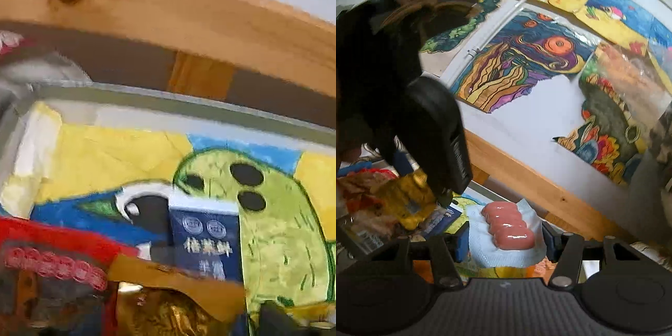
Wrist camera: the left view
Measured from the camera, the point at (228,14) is 261mm away.
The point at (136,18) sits 260mm from the camera.
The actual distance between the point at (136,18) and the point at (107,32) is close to 23mm.
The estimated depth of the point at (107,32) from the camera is 264mm.
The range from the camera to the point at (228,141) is 289mm.
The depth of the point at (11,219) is 193mm.
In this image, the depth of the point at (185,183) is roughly 260mm.
